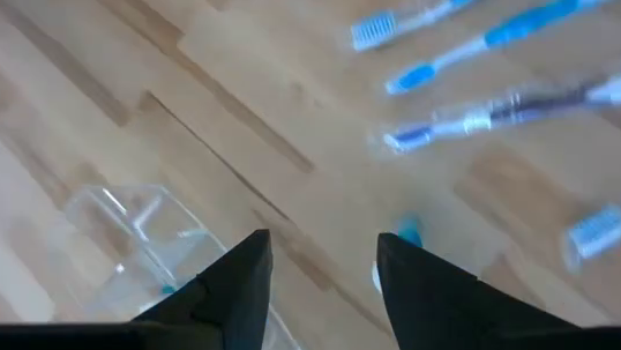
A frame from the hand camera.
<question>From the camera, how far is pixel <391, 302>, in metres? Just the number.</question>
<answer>0.093</answer>
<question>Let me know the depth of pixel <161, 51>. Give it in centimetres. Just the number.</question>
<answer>31.6</answer>
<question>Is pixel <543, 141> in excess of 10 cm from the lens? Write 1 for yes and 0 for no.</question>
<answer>1</answer>
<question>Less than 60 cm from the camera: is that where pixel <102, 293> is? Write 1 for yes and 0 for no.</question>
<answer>1</answer>
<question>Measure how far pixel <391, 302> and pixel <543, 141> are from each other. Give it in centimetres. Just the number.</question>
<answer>20.5</answer>
